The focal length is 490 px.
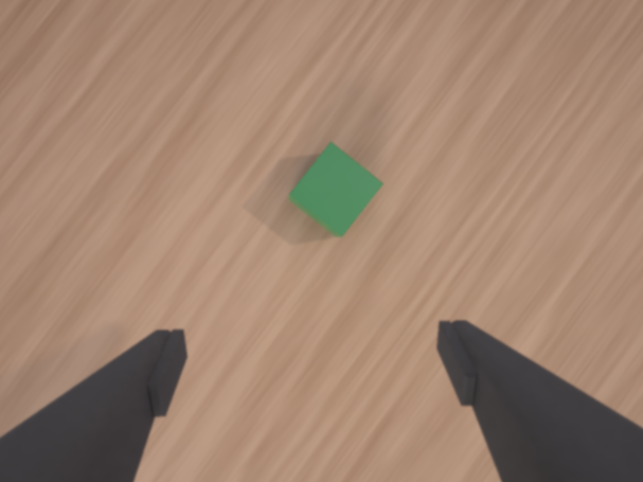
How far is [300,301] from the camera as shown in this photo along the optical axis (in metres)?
0.226

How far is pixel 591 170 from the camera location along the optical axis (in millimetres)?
235

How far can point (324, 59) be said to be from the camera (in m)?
0.226

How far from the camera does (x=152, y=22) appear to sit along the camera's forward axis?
22.1 centimetres

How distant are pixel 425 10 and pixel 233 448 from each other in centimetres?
22.1

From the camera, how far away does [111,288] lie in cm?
22.0

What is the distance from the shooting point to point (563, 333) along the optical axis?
0.234 meters

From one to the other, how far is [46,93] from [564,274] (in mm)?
252

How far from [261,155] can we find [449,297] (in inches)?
4.31

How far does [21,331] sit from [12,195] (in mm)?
60

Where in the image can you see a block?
(335,191)

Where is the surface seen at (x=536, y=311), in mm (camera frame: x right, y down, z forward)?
(102, 34, 234)

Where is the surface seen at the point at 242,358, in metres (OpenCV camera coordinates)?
(-0.036, 0.054, 0.224)

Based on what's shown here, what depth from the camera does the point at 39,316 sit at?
21.8cm

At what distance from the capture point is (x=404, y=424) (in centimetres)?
22.9
